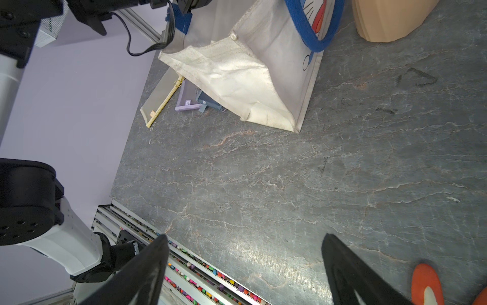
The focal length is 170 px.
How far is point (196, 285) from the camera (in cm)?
39.7
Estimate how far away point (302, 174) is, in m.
0.334
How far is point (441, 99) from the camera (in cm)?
26.1
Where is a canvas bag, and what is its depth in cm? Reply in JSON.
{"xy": [246, 48], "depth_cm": 18.0}
